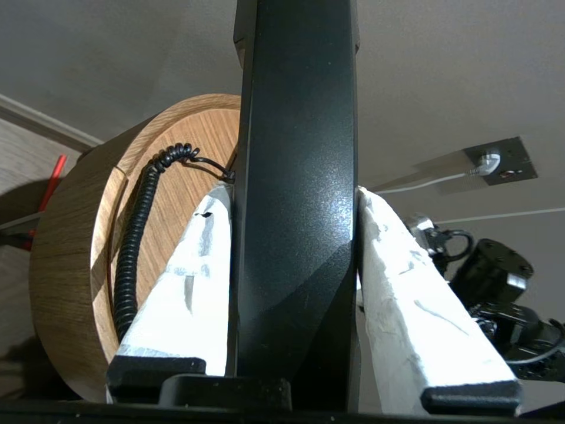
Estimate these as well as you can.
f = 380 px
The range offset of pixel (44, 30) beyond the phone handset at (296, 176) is 398 mm.
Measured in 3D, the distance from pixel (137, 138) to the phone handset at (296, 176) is 299 mm.
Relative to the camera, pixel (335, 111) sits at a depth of 104 mm.
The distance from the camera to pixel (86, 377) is 316 mm.
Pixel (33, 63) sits 572 mm from the camera.
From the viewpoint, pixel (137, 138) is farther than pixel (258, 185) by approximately 257 mm.
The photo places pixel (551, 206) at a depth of 904 mm.
